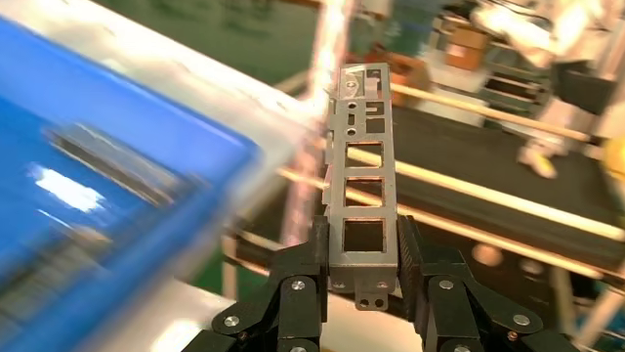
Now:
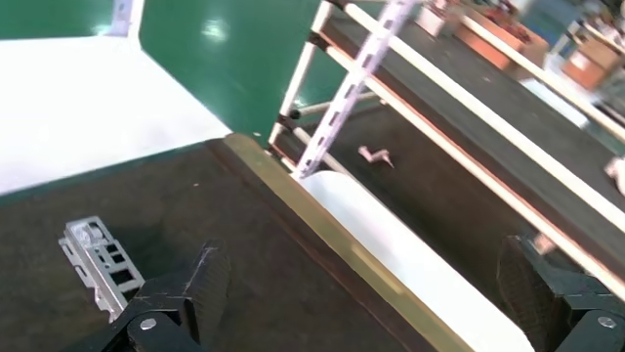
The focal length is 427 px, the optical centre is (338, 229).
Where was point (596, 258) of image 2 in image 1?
[547, 250]
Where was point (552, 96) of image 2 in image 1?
[447, 109]
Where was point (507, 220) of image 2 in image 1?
hidden
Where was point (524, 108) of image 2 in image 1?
[435, 134]
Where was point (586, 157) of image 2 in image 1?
[499, 157]
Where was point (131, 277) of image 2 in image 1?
out of view
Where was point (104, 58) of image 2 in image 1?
hidden
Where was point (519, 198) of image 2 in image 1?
[464, 226]
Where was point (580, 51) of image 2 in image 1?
[453, 42]
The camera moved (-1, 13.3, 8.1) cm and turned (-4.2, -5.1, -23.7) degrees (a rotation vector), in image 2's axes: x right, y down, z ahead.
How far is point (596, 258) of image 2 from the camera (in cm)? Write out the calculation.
Same point in image 1: (547, 250)
Lens distortion: small
Without the rotation = (547, 250) rotated by (4.2, 5.1, 23.7) degrees = (572, 313)
Parallax in y = 313 - 258 = 55 px
Pixels from centre = 313 - 229 = 84 px
Depth = (focal length · move down - pixels from centre · move ahead) / parallax = (427 · 13.3 - 84 · 8.1) / 55 = (5679.1 - 680.4) / 55 = 4998.7 / 55 = 90.9 cm
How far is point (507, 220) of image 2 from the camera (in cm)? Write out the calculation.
Same point in image 1: hidden, so can't triangulate
Depth by eye ≈ 157.5 cm
